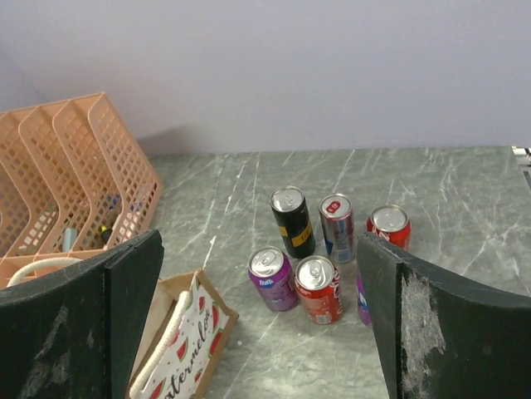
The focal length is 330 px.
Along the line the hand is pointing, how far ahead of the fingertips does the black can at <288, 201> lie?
24.2 centimetres

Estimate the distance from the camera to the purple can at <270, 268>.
47.7 centimetres

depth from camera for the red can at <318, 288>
43.9 centimetres

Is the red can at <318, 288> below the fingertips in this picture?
Yes

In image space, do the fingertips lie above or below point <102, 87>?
Below

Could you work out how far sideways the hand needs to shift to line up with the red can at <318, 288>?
Right 6.5 centimetres

